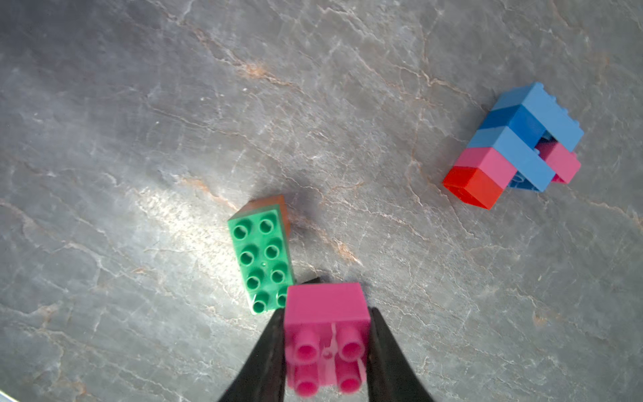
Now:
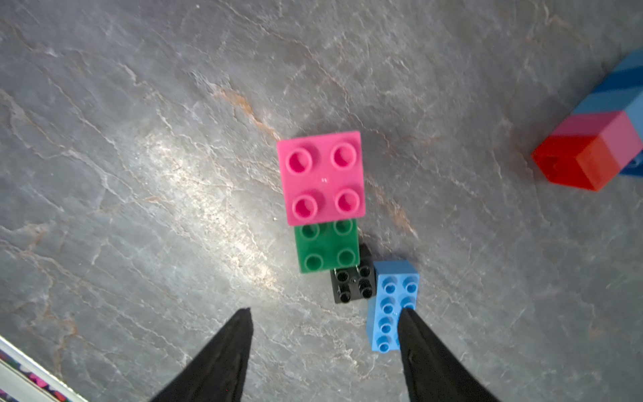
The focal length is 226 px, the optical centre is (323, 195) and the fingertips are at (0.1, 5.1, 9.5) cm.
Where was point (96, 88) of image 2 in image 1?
[86, 193]
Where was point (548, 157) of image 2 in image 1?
[451, 186]
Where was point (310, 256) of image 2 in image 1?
[255, 302]
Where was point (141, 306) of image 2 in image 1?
[138, 359]
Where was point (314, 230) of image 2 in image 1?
[256, 283]
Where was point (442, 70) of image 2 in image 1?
[354, 133]
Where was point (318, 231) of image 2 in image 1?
[259, 283]
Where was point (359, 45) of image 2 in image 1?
[285, 127]
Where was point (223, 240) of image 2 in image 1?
[199, 293]
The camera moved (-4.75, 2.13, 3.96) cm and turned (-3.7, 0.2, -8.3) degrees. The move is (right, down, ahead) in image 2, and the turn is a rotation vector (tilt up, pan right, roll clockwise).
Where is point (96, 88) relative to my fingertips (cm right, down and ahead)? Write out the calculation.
Match in image 1: (86, 193)
Lens distortion: small, but non-square pixels can throw off triangulation
Estimated depth ≈ 13.9 cm
Right of the camera ≈ -14.1 cm
Down from the camera ≈ -6.2 cm
Offset = (right, down, depth) - fingertips = (-14.1, -6.2, 13.9) - (0.1, 5.1, 9.5) = (-14.2, -11.3, 4.4) cm
If I closed now, would that point be between the fingertips? no
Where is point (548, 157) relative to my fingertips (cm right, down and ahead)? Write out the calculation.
Match in image 1: (451, 186)
Lens distortion: small
Corrected for the turn = (451, 186) rotated by (3.7, -0.2, 8.3) degrees = (451, 190)
Shift in x = 451 - 548 = -97 px
Pixels from centre = 451 - 323 = 128 px
Depth = (focal length * move right - pixels from centre * move ahead) / shift = (226 * (-4.75) - 128 * 3.96) / (-97) = (-1073.5 - 506.88) / (-97) = -1580.38 / (-97) = 16.3 cm
Right of the camera ≈ 16.3 cm
Down from the camera ≈ -2.5 cm
Offset = (right, down, depth) - fingertips = (16.3, -2.5, 16.3) - (0.1, 5.1, 9.5) = (16.2, -7.6, 6.8) cm
If I closed now, would that point be between the fingertips? no
